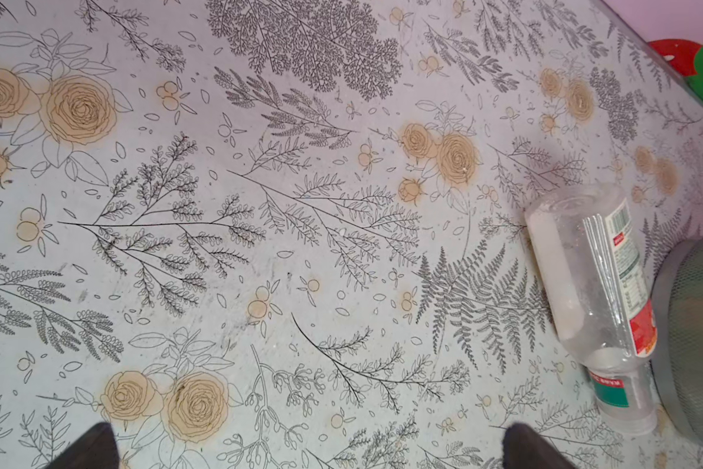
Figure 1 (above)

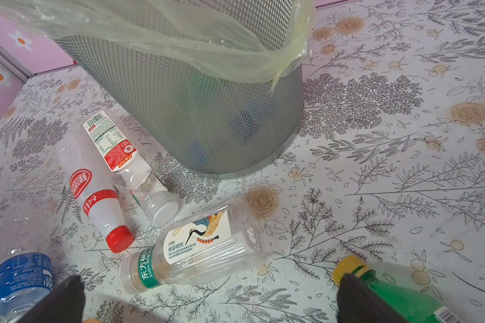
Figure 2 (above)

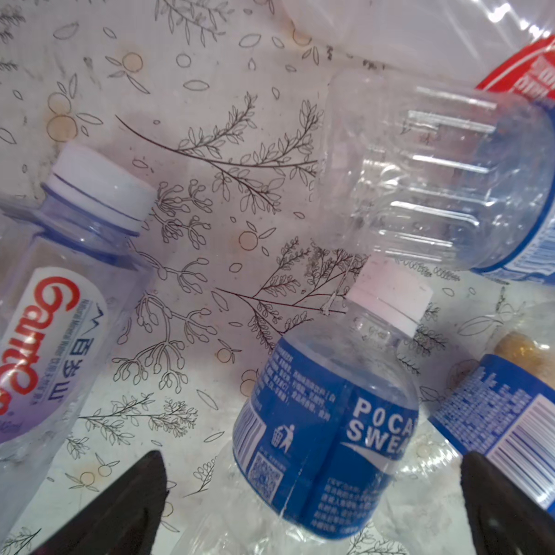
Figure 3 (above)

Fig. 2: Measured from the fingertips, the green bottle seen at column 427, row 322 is 17.7 cm away.
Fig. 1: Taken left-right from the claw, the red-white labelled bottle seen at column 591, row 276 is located 21.5 cm to the right.
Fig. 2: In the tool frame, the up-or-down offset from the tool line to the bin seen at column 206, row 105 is 1.1 cm up.
